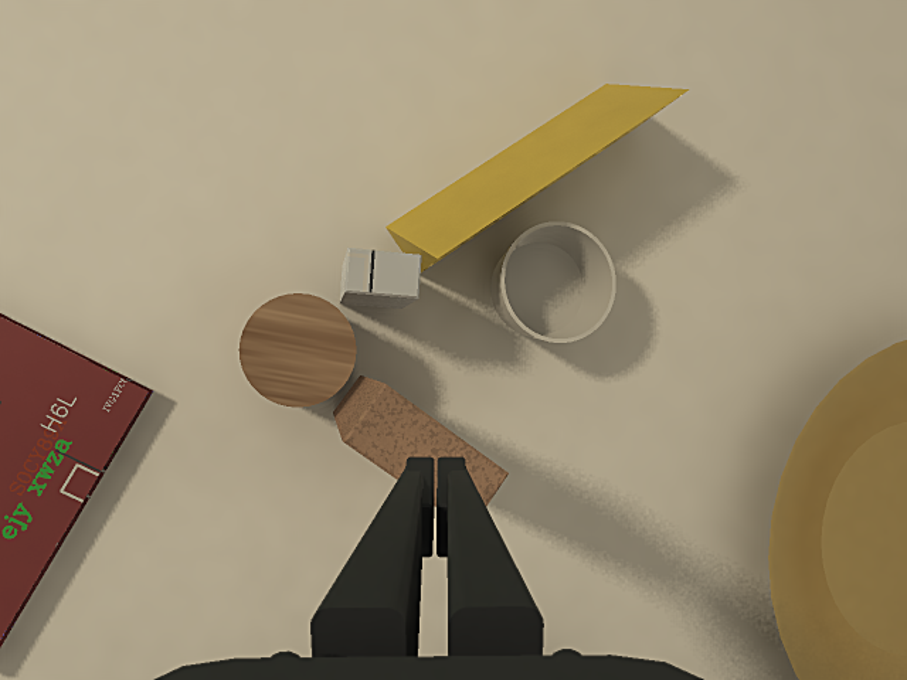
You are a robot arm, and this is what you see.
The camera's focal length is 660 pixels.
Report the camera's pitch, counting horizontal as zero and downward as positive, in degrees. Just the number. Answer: 78
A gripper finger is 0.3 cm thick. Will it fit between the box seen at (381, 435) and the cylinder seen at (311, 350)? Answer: Yes.
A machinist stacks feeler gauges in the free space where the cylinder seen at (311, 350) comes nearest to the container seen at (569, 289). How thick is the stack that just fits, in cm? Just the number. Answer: 6.5
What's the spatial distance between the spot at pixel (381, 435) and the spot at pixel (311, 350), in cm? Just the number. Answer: 7.8
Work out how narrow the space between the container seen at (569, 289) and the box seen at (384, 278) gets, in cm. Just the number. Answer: 3.8
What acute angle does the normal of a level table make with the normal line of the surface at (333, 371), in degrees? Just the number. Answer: 0
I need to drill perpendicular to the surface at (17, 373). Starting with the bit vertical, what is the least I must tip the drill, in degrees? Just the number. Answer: 0
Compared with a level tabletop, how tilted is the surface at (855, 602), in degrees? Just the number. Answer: 0
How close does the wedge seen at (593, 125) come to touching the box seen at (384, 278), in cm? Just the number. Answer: 0.5
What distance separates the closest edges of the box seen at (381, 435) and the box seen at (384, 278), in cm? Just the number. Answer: 3.1
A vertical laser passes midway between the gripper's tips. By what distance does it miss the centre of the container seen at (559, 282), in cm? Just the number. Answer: 9.7
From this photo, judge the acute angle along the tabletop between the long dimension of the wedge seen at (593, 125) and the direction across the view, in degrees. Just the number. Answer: 35
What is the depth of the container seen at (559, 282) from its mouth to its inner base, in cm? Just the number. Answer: 2.5
